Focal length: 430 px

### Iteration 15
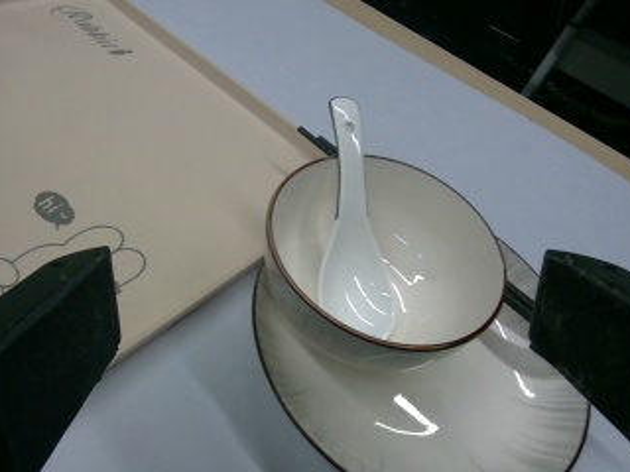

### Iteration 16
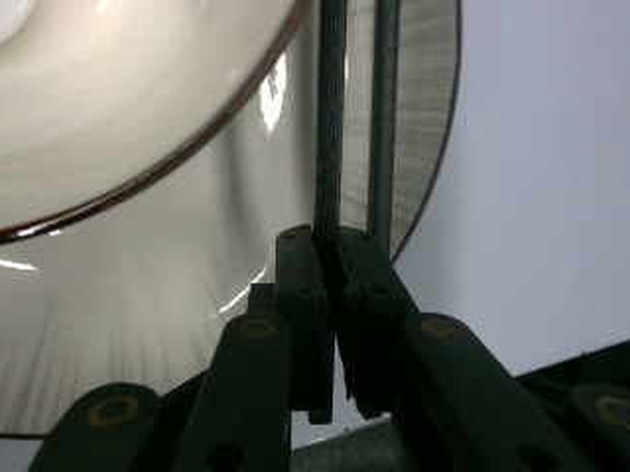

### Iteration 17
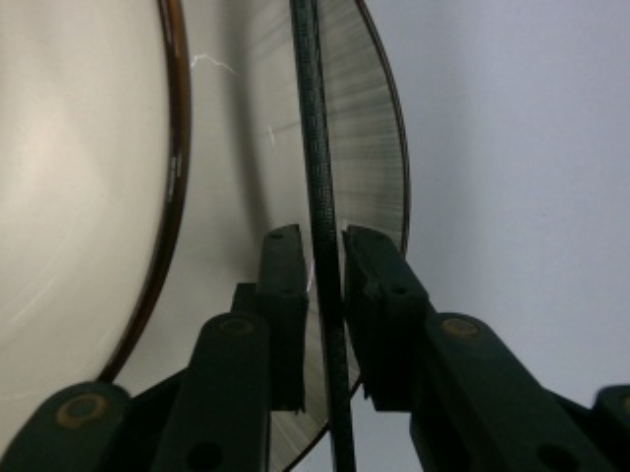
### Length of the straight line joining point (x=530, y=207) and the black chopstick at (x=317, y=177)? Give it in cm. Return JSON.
{"result_cm": 10}

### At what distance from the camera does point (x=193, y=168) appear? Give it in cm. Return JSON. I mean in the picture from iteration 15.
{"result_cm": 30}

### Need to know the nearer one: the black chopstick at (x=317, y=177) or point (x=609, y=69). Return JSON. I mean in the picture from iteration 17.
{"result": "black chopstick at (x=317, y=177)"}

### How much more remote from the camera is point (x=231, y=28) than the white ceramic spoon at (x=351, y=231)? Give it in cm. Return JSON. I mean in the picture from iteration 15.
{"result_cm": 21}

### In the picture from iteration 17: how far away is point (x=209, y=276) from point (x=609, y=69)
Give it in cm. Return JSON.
{"result_cm": 14}

